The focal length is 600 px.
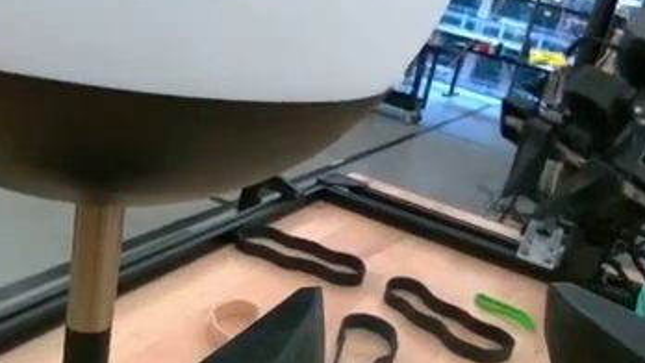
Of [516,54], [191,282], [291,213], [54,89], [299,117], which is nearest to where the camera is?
[54,89]

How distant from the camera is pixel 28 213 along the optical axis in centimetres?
255.1

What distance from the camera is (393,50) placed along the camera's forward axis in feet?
0.507

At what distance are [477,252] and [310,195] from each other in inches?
9.10

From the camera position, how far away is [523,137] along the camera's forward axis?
57.9 centimetres

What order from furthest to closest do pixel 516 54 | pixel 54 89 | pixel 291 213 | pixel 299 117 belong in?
pixel 516 54 → pixel 291 213 → pixel 299 117 → pixel 54 89

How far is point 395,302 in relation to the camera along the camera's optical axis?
23.05 inches

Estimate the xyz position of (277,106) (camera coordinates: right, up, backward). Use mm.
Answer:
(-9, 16, -132)

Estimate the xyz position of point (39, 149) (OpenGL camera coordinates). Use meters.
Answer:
(-0.057, 0.006, -0.127)

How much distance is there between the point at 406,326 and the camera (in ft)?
1.820

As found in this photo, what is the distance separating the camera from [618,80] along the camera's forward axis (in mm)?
506

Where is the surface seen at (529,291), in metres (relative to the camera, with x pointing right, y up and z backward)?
(0.247, -0.132, -0.693)

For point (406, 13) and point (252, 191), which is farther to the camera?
point (252, 191)

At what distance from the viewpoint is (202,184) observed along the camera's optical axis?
0.152m

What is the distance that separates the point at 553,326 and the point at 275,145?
0.076 m

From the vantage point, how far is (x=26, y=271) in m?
2.137

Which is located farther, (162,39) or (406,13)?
(406,13)

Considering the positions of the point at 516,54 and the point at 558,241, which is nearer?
the point at 558,241

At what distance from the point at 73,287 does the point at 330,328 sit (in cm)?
34.1

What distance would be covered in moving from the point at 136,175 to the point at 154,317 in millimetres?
376

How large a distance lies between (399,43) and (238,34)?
0.051 m

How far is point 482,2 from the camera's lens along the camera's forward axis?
495.8 cm

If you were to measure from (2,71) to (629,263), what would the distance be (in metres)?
0.882
